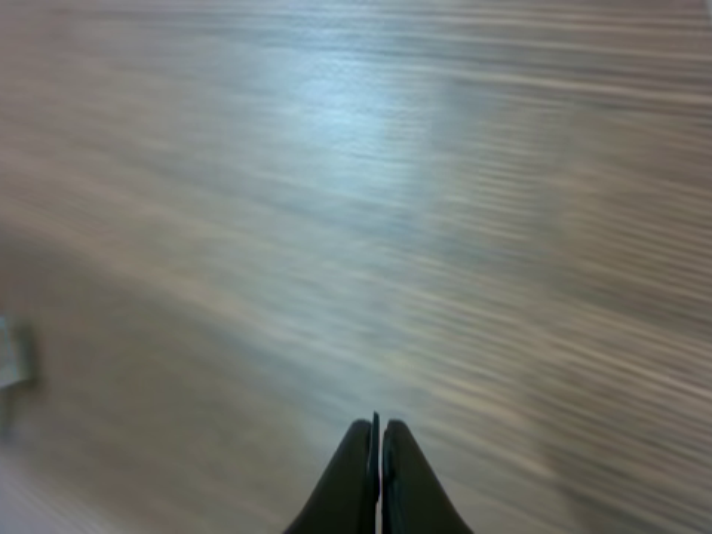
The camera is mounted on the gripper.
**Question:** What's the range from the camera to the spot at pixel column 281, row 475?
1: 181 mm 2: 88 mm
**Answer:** 1: 181 mm

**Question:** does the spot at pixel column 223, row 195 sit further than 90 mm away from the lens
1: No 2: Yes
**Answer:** 2: Yes

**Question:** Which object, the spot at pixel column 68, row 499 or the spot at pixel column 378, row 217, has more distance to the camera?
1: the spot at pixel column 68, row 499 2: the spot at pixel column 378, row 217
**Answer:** 1: the spot at pixel column 68, row 499

